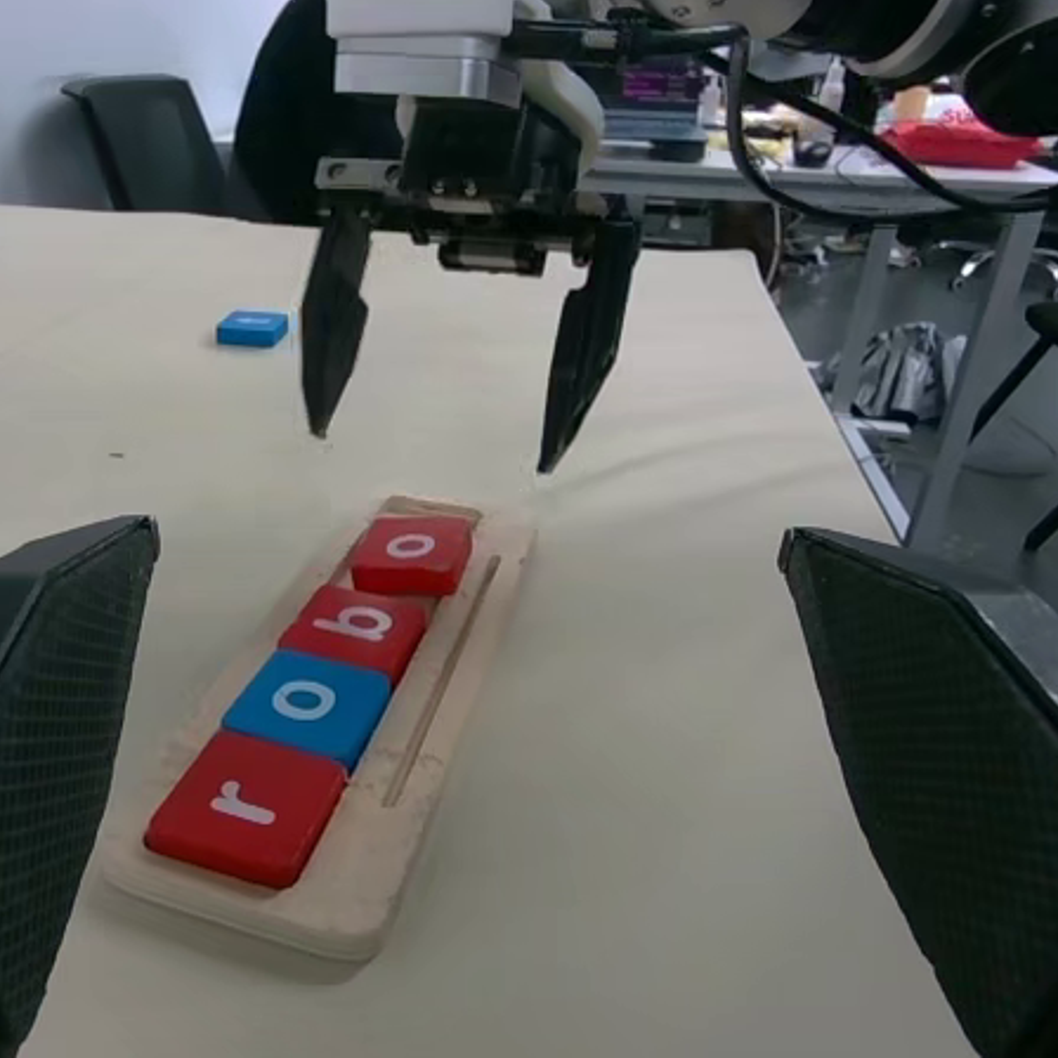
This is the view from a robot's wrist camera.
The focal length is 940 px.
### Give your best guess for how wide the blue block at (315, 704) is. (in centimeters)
In reality, the blue block at (315, 704) is 3.5 centimetres wide.

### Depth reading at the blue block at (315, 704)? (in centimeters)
In camera coordinates, the blue block at (315, 704) has a depth of 23.8 centimetres.

